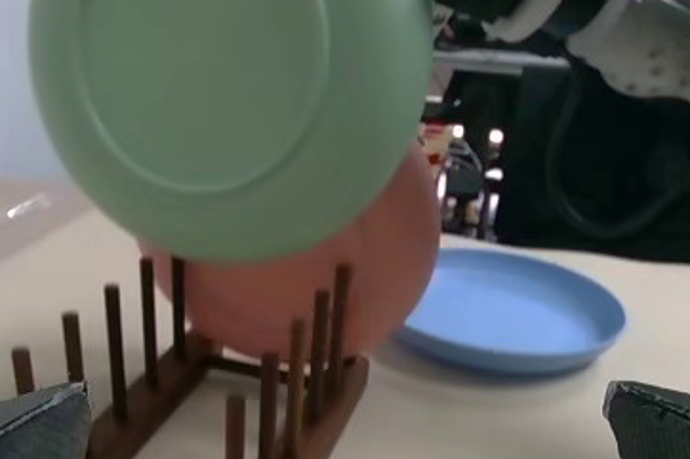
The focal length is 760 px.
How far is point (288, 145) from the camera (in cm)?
29.4
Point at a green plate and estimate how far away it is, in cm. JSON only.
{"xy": [231, 33], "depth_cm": 28.3}
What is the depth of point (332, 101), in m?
0.284
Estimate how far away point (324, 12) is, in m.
0.274
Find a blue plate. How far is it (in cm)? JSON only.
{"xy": [498, 311], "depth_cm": 58.3}
